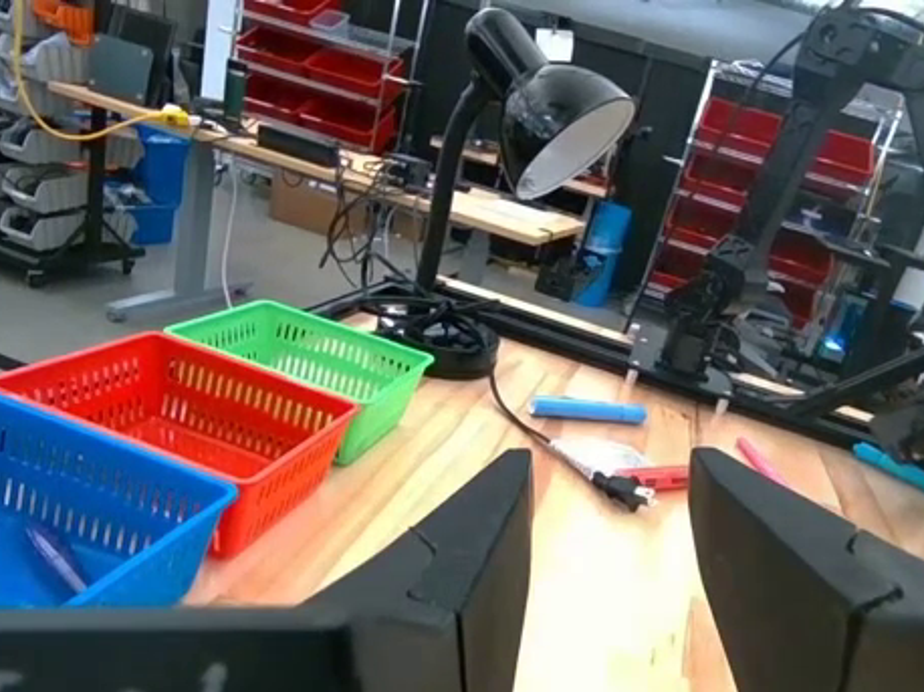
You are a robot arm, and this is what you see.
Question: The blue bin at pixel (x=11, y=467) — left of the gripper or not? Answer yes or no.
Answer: yes

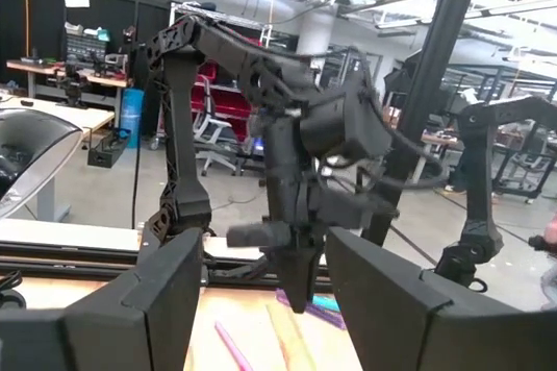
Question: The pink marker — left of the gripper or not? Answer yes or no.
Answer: yes

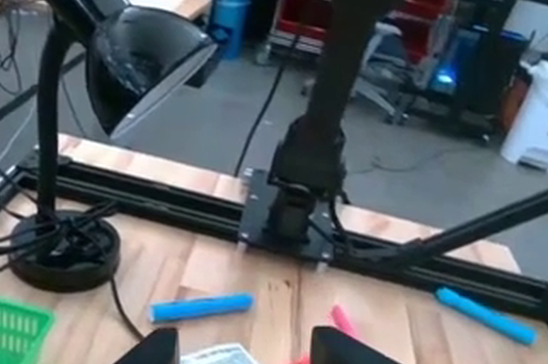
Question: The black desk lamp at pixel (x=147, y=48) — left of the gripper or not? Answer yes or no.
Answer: yes

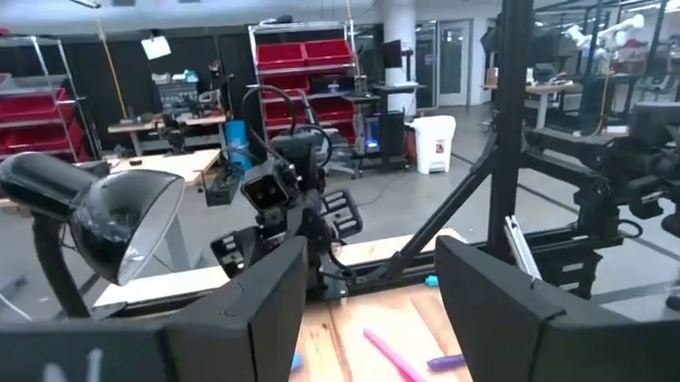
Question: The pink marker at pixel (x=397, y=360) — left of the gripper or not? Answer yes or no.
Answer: no

